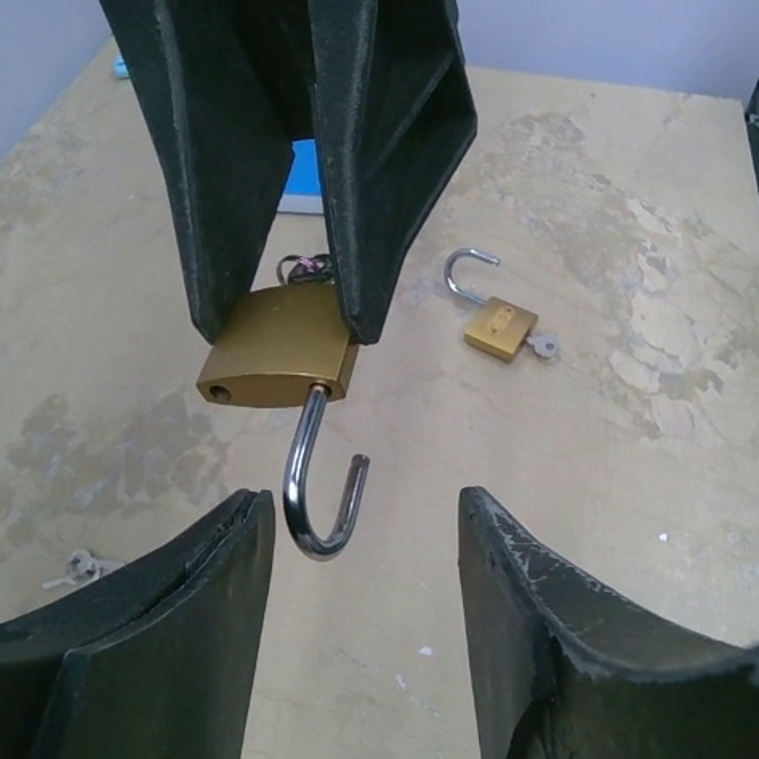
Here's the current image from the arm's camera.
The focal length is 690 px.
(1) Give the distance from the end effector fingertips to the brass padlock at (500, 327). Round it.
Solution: Approx. 38 cm
